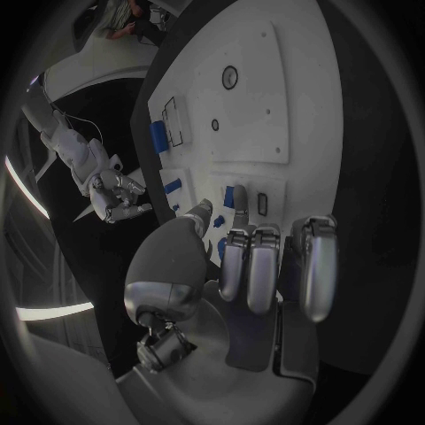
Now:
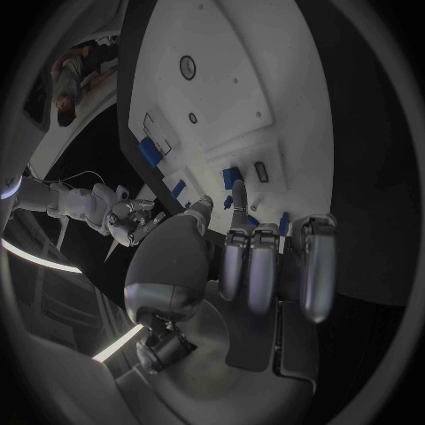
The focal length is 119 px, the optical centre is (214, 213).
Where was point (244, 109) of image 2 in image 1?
[267, 140]
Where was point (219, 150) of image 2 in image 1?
[227, 167]
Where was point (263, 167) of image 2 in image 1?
[265, 200]
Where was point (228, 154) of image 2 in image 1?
[236, 174]
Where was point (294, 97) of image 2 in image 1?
[312, 150]
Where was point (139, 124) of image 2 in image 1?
[159, 105]
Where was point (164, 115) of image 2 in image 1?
[187, 109]
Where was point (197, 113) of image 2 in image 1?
[221, 122]
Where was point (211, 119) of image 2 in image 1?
[232, 134]
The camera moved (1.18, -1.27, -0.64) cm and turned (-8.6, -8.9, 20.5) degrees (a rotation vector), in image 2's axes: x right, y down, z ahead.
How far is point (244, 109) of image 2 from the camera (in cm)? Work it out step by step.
Match in image 1: (267, 140)
Lens distortion: too large to triangulate
Estimated depth ≈ 8.7 cm
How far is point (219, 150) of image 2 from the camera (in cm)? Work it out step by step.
Match in image 1: (227, 167)
Lens distortion: too large to triangulate
Estimated depth ≈ 15.1 cm
